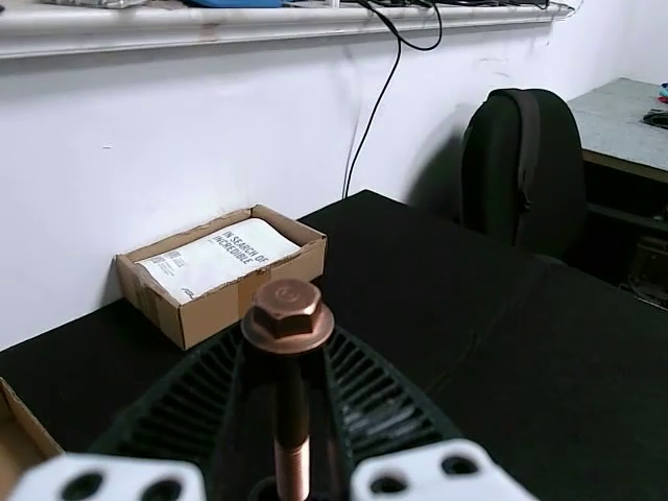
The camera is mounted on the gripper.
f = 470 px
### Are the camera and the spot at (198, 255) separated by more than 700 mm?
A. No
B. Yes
A.

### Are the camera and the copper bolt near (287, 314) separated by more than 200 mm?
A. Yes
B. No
B.

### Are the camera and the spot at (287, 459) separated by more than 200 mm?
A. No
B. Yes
A.

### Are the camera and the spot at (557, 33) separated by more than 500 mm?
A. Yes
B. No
A.

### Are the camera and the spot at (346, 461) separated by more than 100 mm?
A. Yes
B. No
B.

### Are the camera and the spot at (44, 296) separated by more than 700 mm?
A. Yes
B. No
B.

